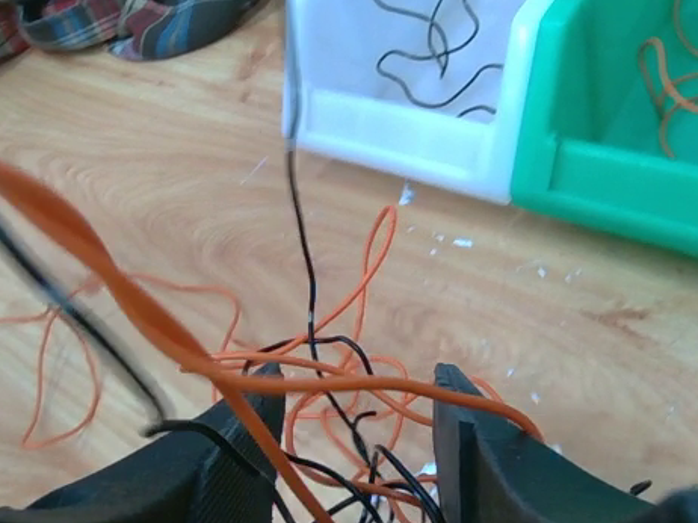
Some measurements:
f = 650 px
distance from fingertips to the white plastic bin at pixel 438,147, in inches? 5.6
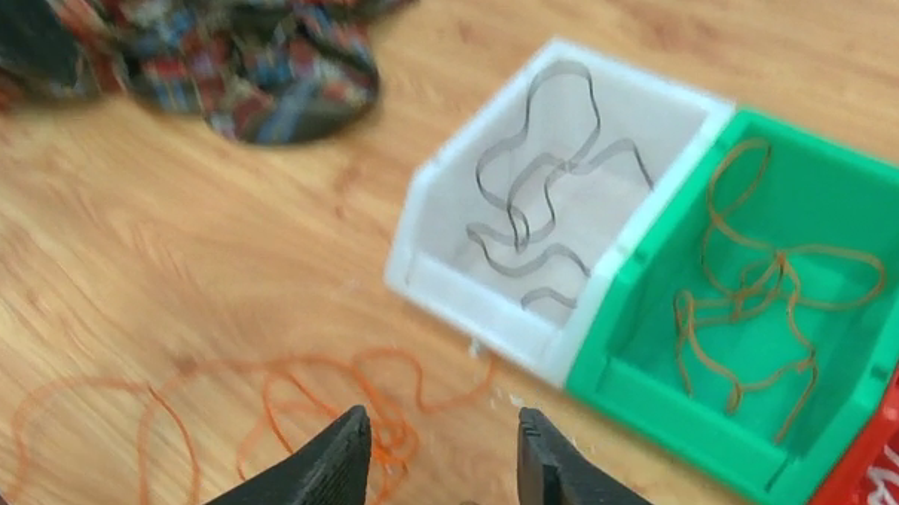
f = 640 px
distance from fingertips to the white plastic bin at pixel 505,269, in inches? 10.1
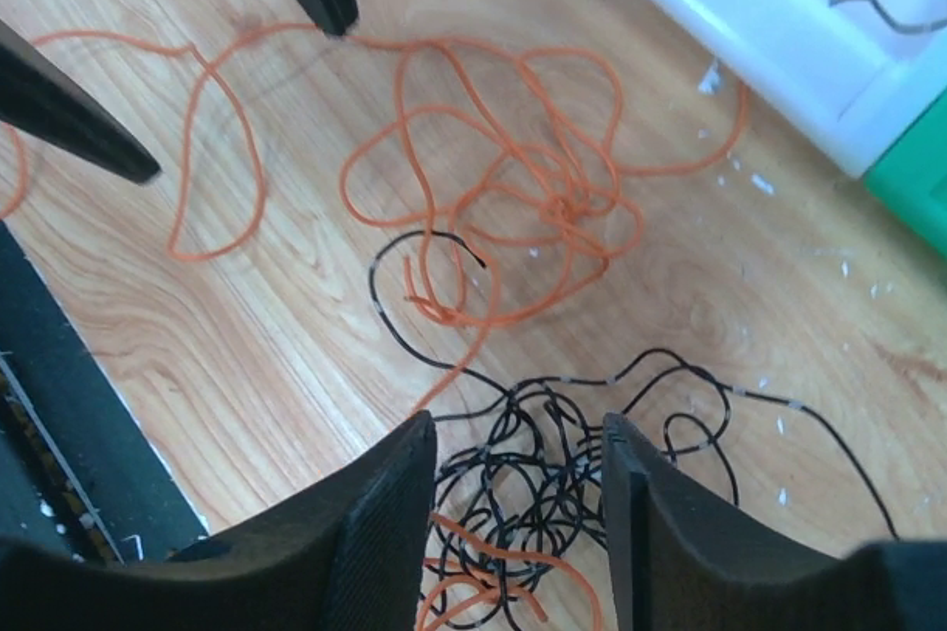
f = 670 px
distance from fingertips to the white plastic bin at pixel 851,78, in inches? 5.2
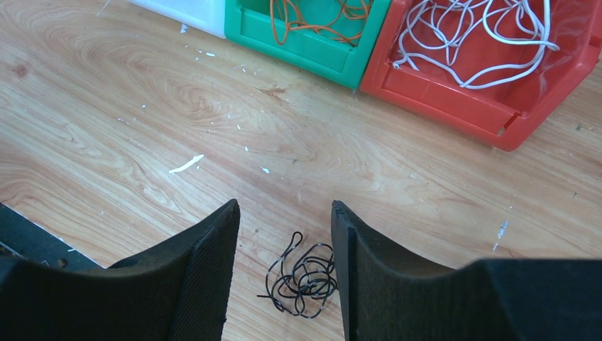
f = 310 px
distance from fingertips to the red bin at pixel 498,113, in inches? 6.5
